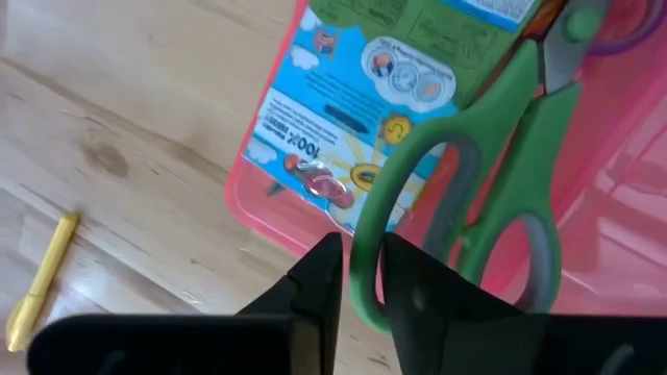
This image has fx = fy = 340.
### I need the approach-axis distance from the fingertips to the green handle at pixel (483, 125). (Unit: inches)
0.3

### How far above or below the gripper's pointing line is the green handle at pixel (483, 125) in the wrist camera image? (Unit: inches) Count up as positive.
+1.5

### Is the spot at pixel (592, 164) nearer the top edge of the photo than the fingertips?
yes

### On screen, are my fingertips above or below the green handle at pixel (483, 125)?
below

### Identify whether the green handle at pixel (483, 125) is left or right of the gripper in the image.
right

